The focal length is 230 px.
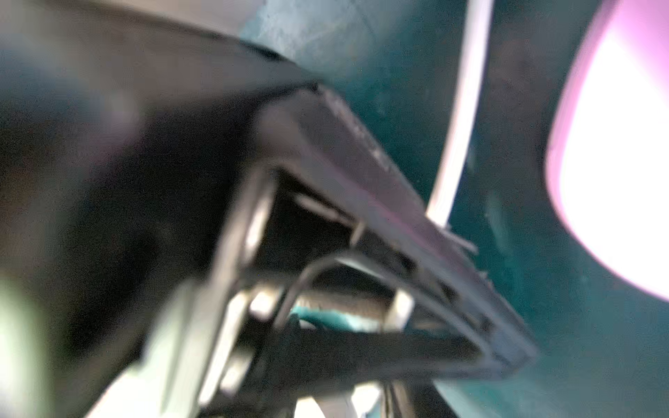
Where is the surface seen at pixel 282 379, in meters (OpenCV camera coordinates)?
(-0.010, 0.032, 0.044)

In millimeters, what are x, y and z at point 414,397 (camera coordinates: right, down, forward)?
(19, 46, 57)

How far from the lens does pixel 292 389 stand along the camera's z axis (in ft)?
0.14

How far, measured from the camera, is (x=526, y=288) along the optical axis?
0.07 metres

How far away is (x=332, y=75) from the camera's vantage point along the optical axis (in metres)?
0.09

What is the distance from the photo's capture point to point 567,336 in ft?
0.21

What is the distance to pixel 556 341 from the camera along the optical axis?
6.5 centimetres

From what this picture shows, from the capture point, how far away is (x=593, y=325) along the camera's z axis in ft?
0.20

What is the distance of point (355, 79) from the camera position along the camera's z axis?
82mm

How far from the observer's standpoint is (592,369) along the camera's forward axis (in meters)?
0.06

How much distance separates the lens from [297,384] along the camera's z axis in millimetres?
44

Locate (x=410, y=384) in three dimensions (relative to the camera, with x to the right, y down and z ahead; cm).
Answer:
(1.9, 4.3, 5.7)
